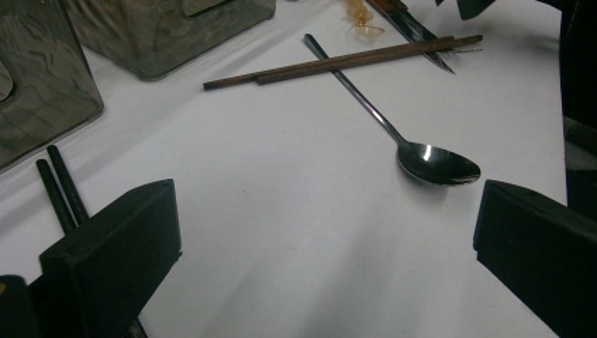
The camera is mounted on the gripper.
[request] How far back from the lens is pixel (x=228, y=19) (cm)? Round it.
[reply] About 23 centimeters.
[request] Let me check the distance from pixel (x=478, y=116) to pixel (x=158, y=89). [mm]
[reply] About 235 millimeters.
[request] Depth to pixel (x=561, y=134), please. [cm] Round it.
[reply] About 24 centimeters.
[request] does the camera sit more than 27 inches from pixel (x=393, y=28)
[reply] No.
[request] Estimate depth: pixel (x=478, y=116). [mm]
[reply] About 237 millimeters.
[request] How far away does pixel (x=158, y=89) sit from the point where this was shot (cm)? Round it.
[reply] About 20 centimeters.
